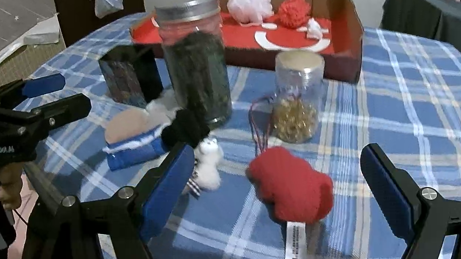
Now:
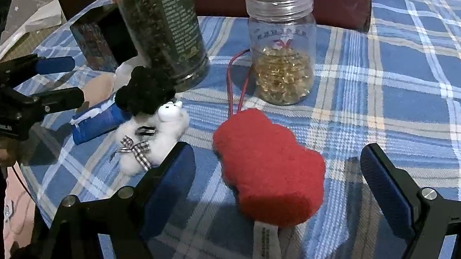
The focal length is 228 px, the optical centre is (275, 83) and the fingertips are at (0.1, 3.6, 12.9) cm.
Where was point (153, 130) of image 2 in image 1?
[196, 161]
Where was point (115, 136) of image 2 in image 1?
[155, 165]
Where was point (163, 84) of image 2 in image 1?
[203, 125]
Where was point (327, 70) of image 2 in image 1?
[327, 116]
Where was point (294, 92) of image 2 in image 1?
[304, 133]
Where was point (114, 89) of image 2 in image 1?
[150, 125]
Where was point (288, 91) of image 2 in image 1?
[300, 133]
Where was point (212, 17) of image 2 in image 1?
[229, 66]
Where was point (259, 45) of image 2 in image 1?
[279, 97]
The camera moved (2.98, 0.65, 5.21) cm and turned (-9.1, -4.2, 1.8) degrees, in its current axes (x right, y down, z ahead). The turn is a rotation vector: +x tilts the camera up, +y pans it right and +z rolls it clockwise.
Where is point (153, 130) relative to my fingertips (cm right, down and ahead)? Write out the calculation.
Same point in image 1: (196, 161)
Lens distortion: too large to triangulate
Depth ≈ 13.3 cm
Right of the camera ≈ -8.1 cm
Down from the camera ≈ 3.1 cm
Offset = (right, down, depth) − fingertips = (-8.1, 3.1, 13.3) − (0.1, 3.6, 12.9) = (-8.2, -0.5, 0.4) cm
Would the fingertips close on that exact spot? no
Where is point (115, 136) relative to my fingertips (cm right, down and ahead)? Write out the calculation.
Same point in image 1: (155, 165)
Lens distortion: too large to triangulate
Depth ≈ 13.2 cm
Right of the camera ≈ -11.7 cm
Down from the camera ≈ 3.9 cm
Offset = (right, down, depth) − fingertips = (-11.7, 3.9, 13.2) − (0.1, 3.6, 12.9) = (-11.8, 0.3, 0.3) cm
Would the fingertips close on that exact spot? no
